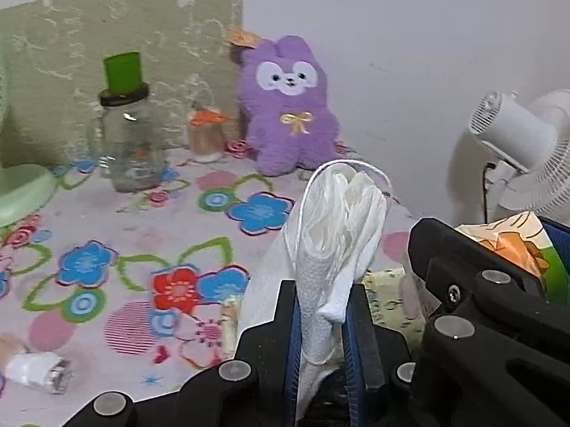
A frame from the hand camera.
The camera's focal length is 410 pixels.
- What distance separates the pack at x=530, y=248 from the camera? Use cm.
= 12.3
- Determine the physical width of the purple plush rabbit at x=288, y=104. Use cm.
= 12.6
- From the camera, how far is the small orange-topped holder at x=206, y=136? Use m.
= 0.585
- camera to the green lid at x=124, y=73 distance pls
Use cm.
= 46.0
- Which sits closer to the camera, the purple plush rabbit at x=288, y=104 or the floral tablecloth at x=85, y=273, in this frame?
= floral tablecloth
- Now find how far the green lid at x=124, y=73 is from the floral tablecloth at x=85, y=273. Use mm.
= 252
